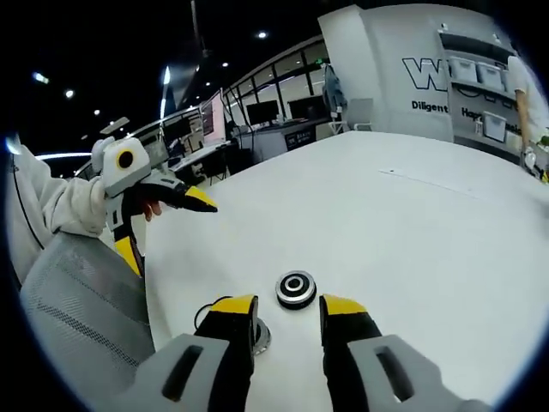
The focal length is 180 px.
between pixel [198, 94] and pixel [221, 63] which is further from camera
pixel [198, 94]

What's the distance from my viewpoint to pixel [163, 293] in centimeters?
22 centimeters

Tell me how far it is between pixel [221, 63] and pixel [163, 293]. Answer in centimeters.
459 centimeters

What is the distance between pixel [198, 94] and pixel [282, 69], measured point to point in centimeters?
256 centimeters

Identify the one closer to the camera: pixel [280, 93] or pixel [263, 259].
pixel [263, 259]

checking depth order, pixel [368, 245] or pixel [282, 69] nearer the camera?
pixel [368, 245]

